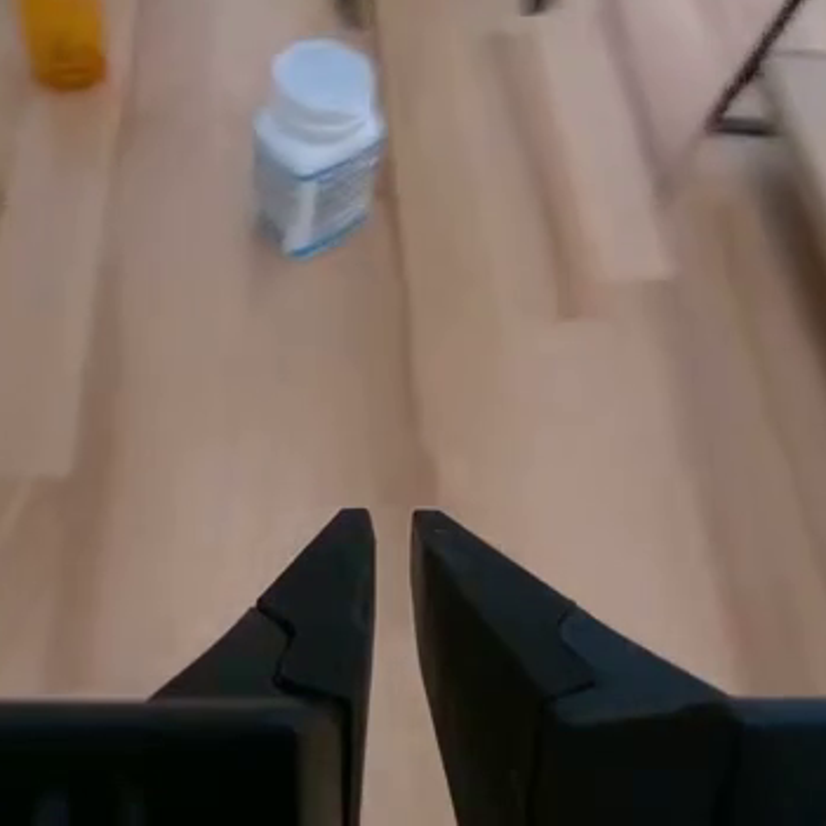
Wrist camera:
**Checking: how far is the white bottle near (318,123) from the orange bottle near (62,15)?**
approx 156 mm

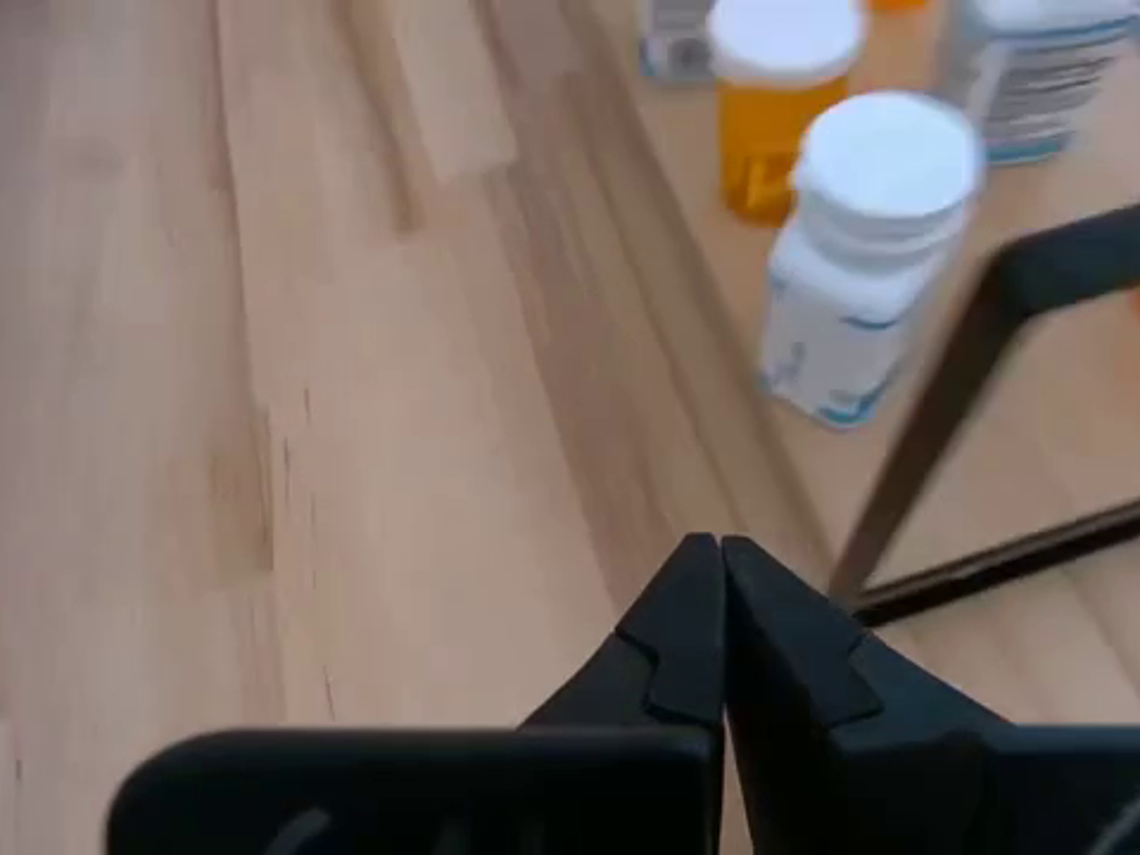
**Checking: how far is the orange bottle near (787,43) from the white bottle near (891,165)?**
approx 73 mm

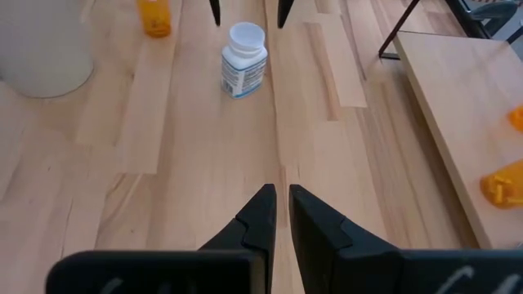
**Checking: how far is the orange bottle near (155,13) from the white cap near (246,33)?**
approx 149 mm

